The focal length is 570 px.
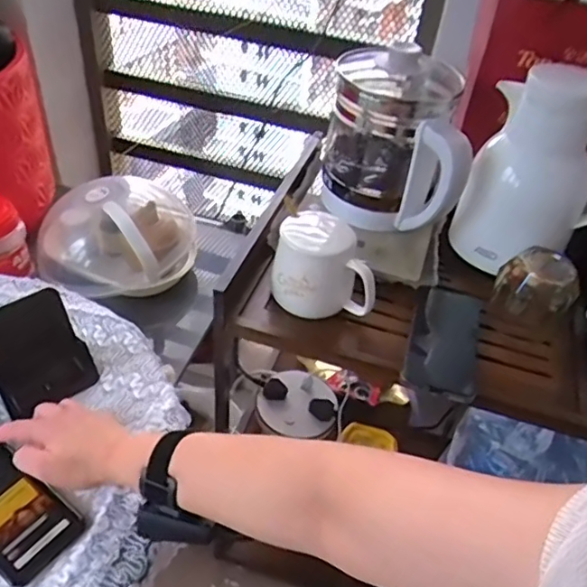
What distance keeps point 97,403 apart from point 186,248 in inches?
15.72

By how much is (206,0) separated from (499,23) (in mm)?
558

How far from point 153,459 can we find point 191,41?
0.894 meters

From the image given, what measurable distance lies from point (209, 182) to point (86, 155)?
0.907 ft

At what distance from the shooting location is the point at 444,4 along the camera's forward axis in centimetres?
91.4

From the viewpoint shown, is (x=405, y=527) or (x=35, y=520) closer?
(x=405, y=527)

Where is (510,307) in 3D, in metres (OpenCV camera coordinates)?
(0.273, 0.018, 0.718)

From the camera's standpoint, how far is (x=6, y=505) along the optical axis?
54.8 cm

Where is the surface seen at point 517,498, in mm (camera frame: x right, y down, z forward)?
(125, 114, 319)

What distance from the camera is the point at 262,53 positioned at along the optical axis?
1.084m

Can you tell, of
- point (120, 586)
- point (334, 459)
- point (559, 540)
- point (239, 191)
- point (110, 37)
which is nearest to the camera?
point (559, 540)

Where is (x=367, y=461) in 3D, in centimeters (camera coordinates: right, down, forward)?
(5.2, 11.9, 40.2)

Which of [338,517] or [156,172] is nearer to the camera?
[338,517]

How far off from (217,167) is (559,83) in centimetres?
80.5

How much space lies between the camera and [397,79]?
0.718 m

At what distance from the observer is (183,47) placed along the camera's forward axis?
3.704 feet

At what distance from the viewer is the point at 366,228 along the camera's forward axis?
2.595 feet

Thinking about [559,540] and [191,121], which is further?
[191,121]

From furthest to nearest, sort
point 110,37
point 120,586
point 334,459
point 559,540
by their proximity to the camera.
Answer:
point 110,37, point 120,586, point 334,459, point 559,540

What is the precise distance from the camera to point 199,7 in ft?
3.472

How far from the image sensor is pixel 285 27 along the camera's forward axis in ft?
3.438

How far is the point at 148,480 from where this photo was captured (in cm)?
48.5

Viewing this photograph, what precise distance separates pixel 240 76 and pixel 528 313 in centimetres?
73.5
